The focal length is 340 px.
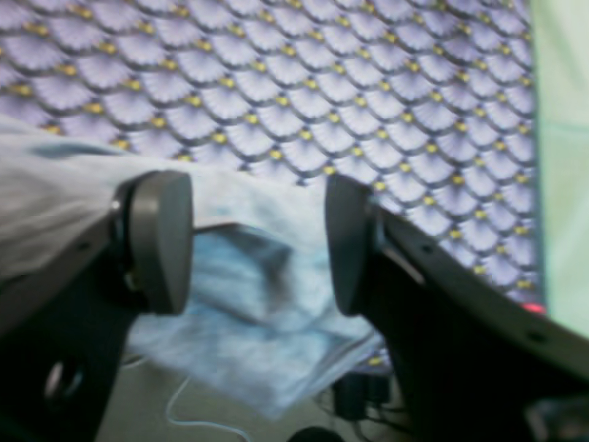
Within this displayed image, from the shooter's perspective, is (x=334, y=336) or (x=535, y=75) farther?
(x=535, y=75)

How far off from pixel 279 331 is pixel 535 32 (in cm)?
34.0

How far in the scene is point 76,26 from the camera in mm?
195

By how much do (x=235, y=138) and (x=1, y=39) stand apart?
0.491ft

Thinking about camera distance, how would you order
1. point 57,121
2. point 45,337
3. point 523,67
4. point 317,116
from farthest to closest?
point 523,67, point 317,116, point 57,121, point 45,337

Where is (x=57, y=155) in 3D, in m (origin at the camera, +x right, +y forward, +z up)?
(-0.123, 0.162, 0.034)

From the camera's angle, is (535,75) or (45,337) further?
(535,75)

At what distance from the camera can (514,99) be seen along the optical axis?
286 mm

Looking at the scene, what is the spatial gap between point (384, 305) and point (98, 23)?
0.235 meters

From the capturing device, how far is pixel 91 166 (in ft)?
0.538

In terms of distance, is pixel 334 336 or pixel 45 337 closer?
pixel 45 337

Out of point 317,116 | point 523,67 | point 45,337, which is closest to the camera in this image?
point 45,337

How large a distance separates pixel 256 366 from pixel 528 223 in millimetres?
230

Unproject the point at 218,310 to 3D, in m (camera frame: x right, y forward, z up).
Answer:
(-0.040, 0.173, -0.047)

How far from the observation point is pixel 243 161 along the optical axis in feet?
0.714

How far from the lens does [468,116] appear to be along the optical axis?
0.272m

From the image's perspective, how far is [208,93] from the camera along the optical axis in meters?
0.216

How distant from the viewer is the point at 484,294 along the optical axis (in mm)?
68

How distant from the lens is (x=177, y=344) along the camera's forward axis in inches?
6.71

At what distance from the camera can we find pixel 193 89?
0.700 ft

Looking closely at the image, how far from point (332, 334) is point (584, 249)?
239mm

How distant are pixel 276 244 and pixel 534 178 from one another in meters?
0.229

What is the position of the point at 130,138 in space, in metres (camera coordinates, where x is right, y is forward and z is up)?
(-0.101, 0.196, 0.051)
